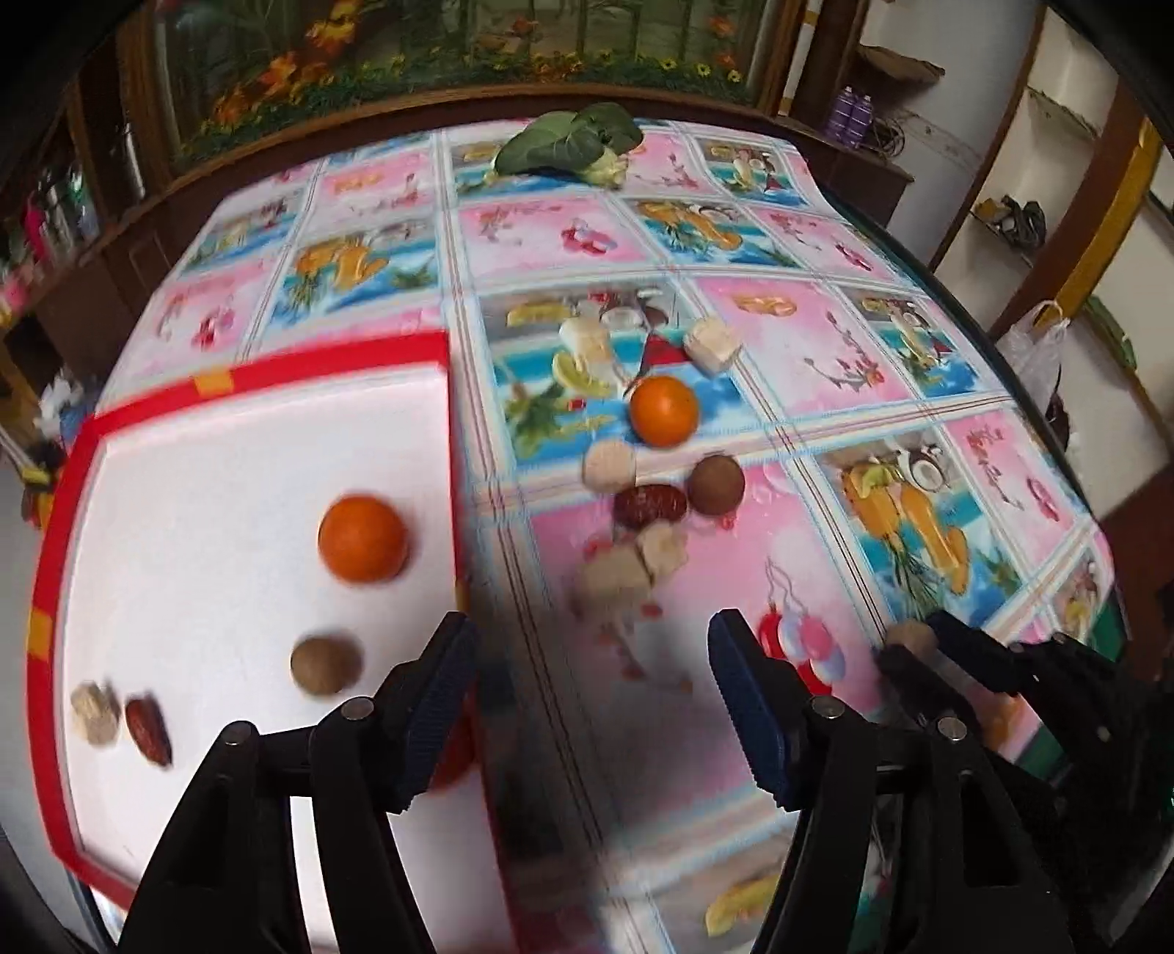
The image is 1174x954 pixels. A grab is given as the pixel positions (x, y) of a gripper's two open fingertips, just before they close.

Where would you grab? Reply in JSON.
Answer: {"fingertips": [[282, 663], [381, 677]]}

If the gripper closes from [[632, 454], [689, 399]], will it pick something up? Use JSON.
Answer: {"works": true}

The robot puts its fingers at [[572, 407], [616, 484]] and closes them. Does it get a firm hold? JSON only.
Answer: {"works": false, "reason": "misses"}

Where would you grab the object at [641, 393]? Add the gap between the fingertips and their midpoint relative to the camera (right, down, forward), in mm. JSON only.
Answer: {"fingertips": [[580, 409], [735, 440]], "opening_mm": 73, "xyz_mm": [30, -35, 200]}

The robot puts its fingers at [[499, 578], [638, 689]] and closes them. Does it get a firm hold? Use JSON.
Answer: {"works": false, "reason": "slips"}

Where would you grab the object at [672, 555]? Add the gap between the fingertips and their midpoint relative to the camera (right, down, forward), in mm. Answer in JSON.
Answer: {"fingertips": [[594, 539], [658, 627]], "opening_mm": 41, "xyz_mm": [12, 30, 163]}

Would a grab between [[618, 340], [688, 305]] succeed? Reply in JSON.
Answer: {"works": false, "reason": "misses"}

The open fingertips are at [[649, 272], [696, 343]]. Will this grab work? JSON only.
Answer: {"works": false, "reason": "finger_hits_object"}

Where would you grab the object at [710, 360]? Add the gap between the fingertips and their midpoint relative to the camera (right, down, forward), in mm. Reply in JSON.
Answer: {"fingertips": [[665, 338], [751, 375]], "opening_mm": 51, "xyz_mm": [62, -78, 229]}

